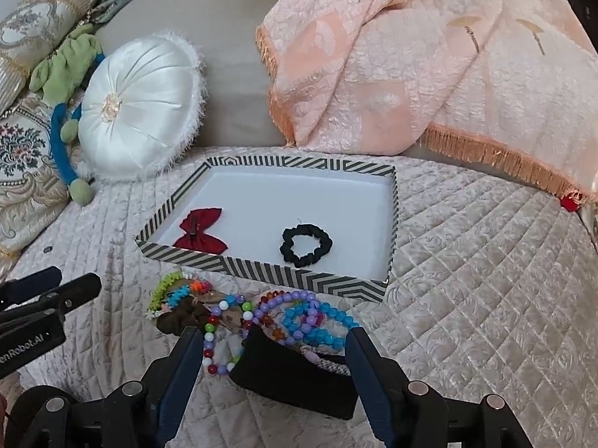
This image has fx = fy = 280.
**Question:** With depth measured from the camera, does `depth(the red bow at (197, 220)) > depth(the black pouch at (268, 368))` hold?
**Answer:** Yes

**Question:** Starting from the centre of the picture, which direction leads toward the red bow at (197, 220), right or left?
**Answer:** Left

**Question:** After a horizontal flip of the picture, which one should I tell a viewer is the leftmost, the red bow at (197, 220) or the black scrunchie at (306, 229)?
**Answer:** The black scrunchie

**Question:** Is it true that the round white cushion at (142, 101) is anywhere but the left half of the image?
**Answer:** No

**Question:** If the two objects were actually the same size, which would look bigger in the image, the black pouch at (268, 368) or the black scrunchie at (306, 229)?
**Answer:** The black pouch

